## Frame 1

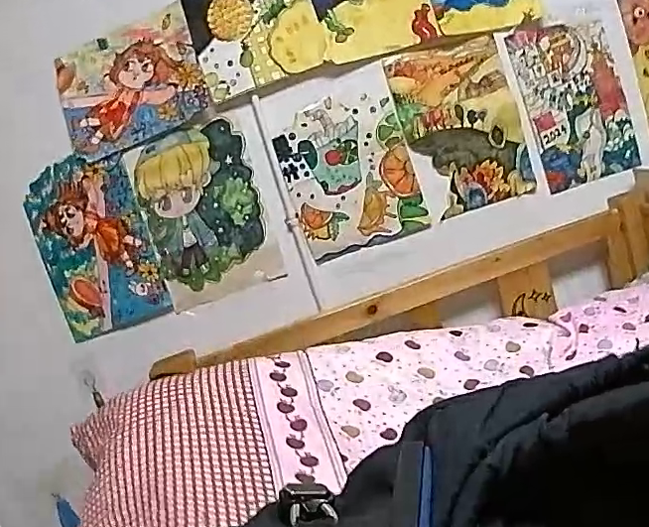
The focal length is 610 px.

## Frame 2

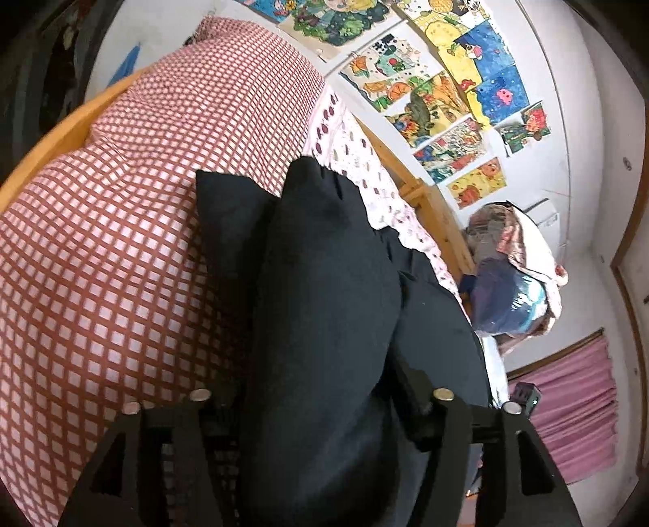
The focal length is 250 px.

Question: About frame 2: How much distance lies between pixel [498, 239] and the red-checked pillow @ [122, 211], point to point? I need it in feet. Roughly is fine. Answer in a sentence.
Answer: It comes to 3 feet.

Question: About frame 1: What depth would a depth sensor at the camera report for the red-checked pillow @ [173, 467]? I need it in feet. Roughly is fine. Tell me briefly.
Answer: 2 feet.

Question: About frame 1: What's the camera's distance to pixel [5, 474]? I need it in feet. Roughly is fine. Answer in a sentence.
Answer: Pixel [5, 474] sits about 4 feet away.

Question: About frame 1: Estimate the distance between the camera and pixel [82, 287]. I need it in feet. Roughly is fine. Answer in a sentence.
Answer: The depth is 4 feet.

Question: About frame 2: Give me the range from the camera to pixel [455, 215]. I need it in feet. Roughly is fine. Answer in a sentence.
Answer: Its depth is about 5 feet.

